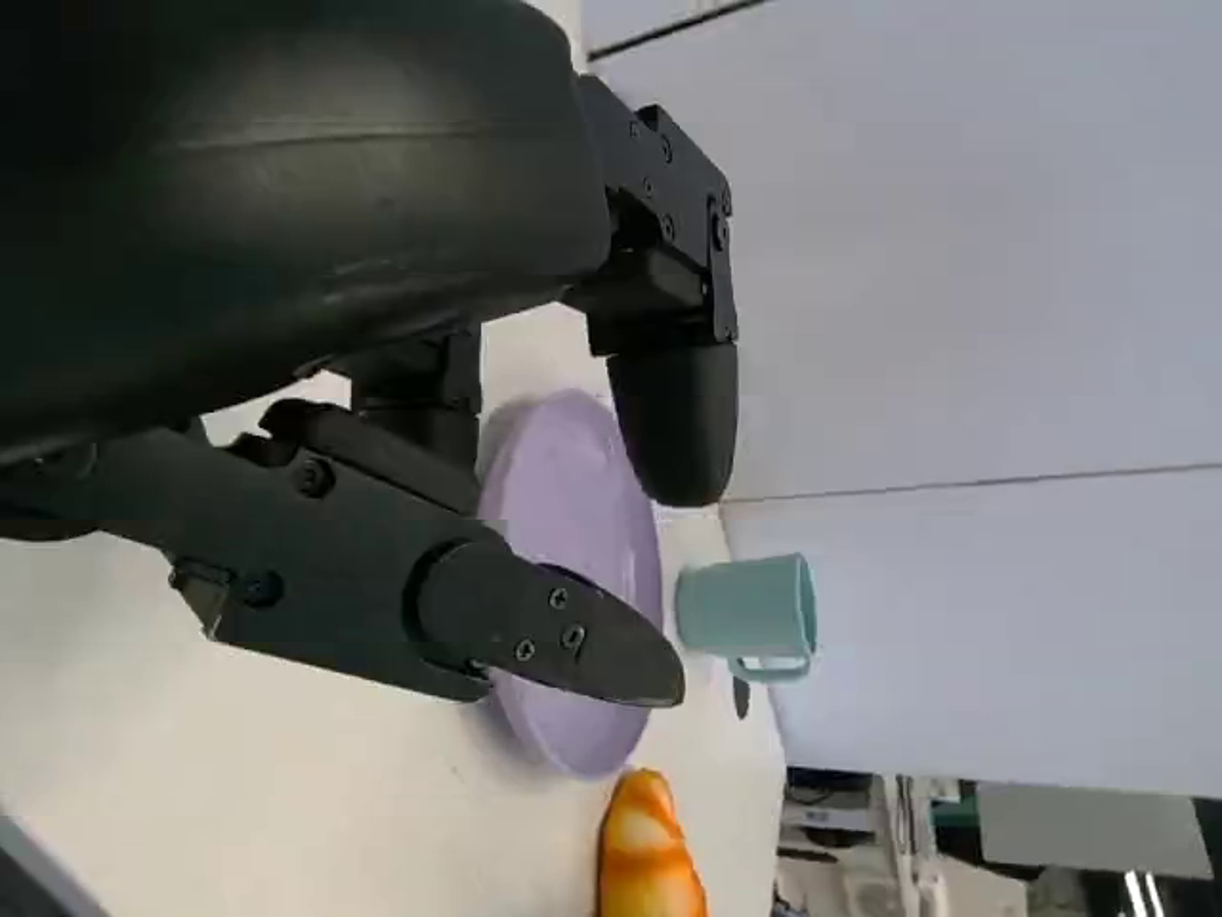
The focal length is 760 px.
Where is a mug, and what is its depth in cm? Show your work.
Pixel: (749, 606)
Edge pixels: (678, 632), (817, 614)
Size in the image = √((817 - 678)² + (632 - 614)²) = 140 px
True size ≈ 11.5 cm
Distance from the camera = focal length · true size / size in the image = 760 · 11.5 / 140 = 62.4 cm
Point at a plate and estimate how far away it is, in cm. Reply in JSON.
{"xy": [577, 478], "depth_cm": 45.5}
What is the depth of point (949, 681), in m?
0.763
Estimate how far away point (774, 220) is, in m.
0.590
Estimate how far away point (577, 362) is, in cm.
51.1
